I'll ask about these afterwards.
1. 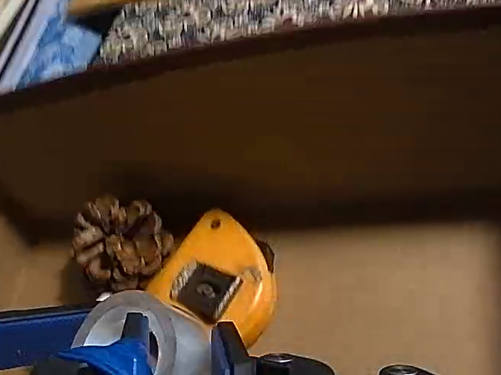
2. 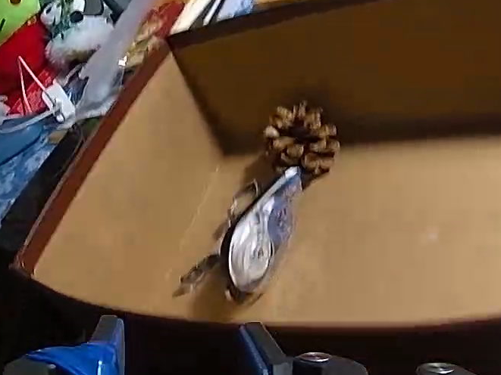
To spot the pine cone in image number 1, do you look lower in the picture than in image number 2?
yes
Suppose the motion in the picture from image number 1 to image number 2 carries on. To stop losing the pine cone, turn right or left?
right
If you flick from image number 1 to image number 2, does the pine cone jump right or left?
right
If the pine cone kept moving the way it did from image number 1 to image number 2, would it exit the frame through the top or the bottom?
the top
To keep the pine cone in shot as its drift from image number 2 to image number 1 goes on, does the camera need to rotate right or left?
left
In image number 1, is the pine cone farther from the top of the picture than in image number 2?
yes
